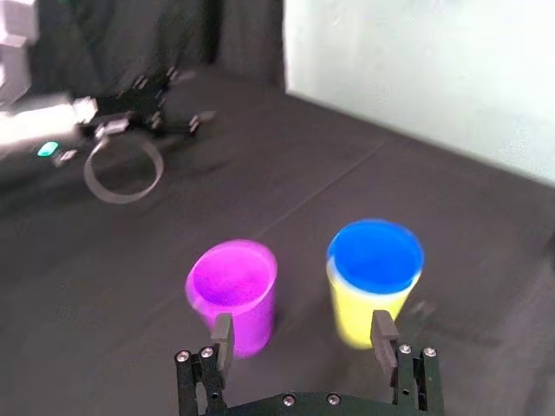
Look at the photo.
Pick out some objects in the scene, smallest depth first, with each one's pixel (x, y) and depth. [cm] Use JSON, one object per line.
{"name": "yellow cup", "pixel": [372, 265], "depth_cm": 27.9}
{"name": "purple cup", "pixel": [236, 277], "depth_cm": 29.4}

